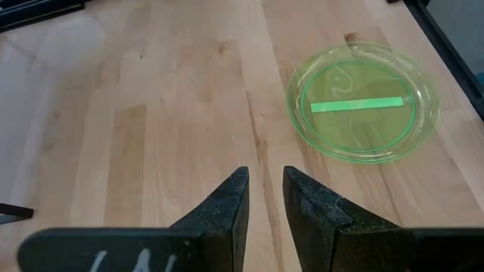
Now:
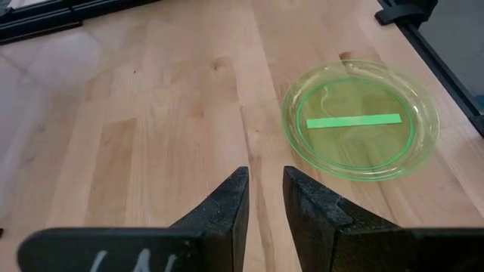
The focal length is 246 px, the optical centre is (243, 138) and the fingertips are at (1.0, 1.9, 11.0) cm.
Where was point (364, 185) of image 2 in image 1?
[365, 167]
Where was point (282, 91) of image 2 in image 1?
[287, 75]
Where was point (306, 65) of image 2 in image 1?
[311, 48]
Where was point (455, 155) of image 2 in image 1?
[454, 137]
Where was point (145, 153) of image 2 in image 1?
[157, 139]
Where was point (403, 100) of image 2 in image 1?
[406, 83]
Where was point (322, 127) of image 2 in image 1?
[326, 111]
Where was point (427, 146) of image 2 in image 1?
[427, 129]
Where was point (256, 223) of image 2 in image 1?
[264, 203]
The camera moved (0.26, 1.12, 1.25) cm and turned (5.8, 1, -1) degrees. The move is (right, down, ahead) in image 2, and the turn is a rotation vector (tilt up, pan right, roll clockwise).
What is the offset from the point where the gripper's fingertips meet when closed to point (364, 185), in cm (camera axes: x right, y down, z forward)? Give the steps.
In image 1: (365, 167)
Lens distortion: small
Corrected for the turn = (365, 167) rotated by (-5.8, -1, 1) degrees = (361, 194)
Parallax in y = 194 - 185 = 9 px, too small to triangulate
Depth by eye ~ 23.1 cm
Right of the camera = (x - centre x) * depth / focal length = (364 - 243) * 23.1 / 246 = 11.4 cm
Down from the camera = (y - centre y) * depth / focal length = (185 - 138) * 23.1 / 246 = 4.4 cm
From the fingertips = (right, down, depth) - fingertips = (11.4, 4.4, 23.1) - (1.0, 1.9, 11.0) = (10.4, 2.5, 12.1) cm
If I closed now, would that point be between the fingertips? no
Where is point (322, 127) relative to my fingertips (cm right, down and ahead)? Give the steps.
In image 1: (326, 111)
Lens distortion: small
Corrected for the turn = (326, 111) rotated by (-5.8, -1, 1) degrees = (321, 137)
Parallax in y = 137 - 127 = 10 px
Pixels from centre = 137 - 138 = -1 px
Depth = (focal length * move down - pixels from centre * move ahead) / parallax = (246 * 1.12 - (-1) * 1.25) / 10 = (275.52 - (-1.25)) / 10 = 276.77 / 10 = 27.7 cm
Right of the camera = (x - centre x) * depth / focal length = (322 - 243) * 27.7 / 246 = 8.9 cm
Down from the camera = (y - centre y) * depth / focal length = (127 - 138) * 27.7 / 246 = -1.2 cm
From the fingertips = (right, down, depth) - fingertips = (8.9, -1.2, 27.7) - (1.0, 1.9, 11.0) = (7.9, -3.1, 16.7) cm
If I closed now, would that point be between the fingertips? no
